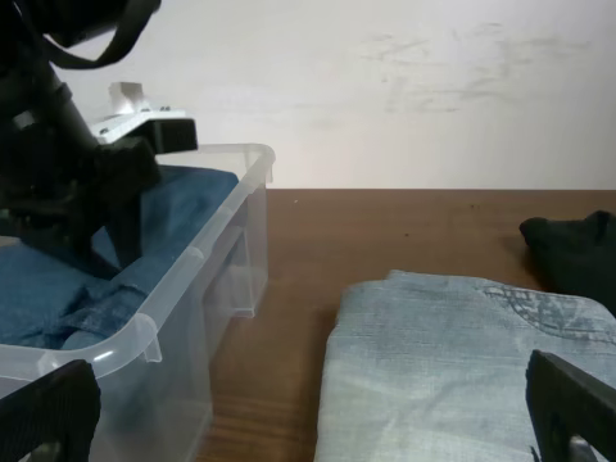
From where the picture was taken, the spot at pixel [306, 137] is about 605 mm away.
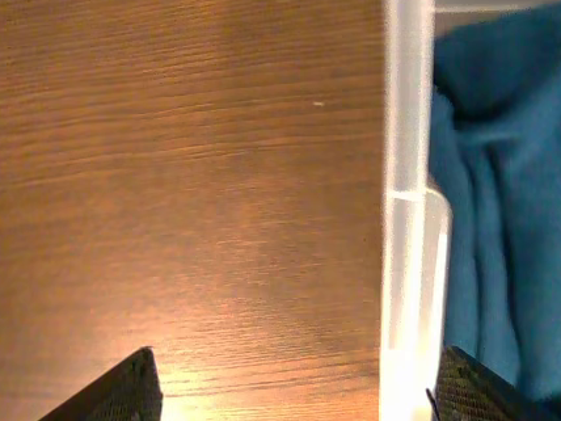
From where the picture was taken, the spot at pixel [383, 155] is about 248 mm away.
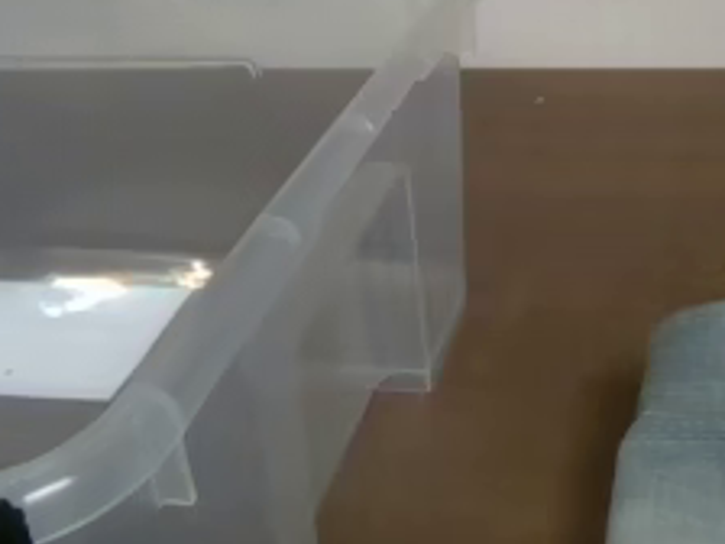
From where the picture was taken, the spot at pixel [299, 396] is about 286 mm away.
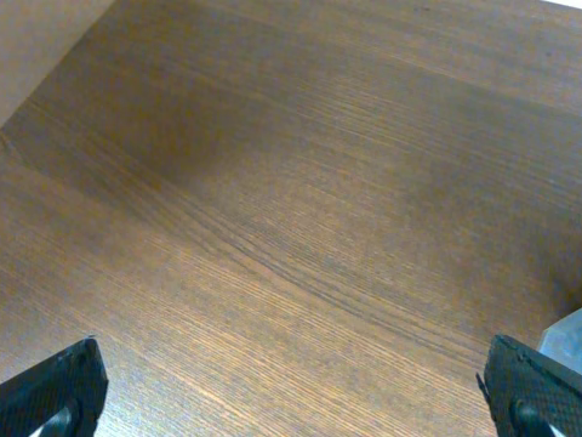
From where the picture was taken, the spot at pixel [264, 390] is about 310 mm away.
